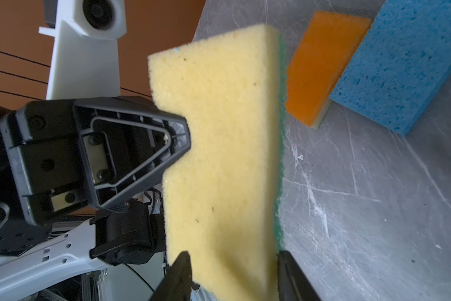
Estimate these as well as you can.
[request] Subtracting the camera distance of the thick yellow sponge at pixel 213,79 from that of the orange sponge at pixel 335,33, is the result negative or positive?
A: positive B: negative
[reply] A
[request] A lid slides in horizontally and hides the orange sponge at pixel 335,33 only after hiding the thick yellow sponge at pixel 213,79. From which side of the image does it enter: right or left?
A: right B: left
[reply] B
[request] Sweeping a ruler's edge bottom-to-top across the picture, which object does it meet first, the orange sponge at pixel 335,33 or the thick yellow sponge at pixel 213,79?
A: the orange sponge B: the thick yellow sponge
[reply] B
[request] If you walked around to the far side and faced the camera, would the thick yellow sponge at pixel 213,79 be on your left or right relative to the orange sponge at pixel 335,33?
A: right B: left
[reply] A
